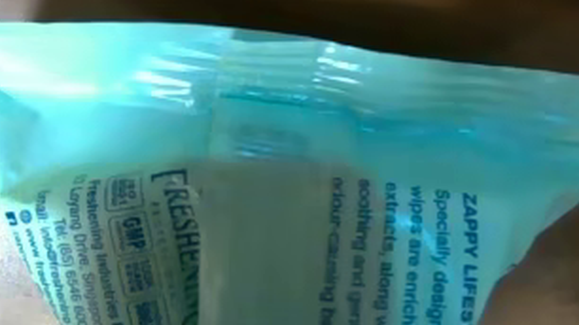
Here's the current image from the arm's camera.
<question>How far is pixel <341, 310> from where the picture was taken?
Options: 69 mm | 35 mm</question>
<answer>69 mm</answer>
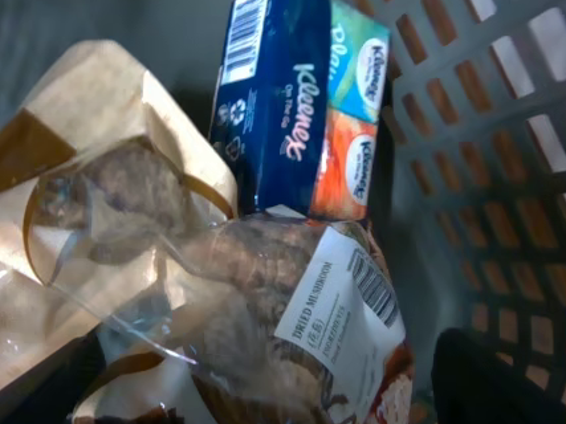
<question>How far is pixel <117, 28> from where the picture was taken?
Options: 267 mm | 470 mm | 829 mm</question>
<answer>267 mm</answer>
